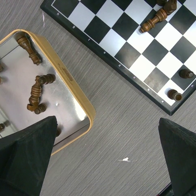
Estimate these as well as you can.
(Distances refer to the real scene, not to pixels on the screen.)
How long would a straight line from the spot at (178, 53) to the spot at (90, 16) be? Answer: The distance is about 0.15 m.
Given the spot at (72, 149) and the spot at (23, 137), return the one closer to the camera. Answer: The spot at (23, 137) is closer.
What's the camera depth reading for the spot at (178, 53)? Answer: Its depth is about 0.28 m.
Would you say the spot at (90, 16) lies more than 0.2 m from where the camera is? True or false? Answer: true
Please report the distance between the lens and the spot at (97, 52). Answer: Around 0.29 m.
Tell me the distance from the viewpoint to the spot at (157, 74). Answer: Maybe 0.29 m.
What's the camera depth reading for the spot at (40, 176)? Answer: It's 0.12 m away.
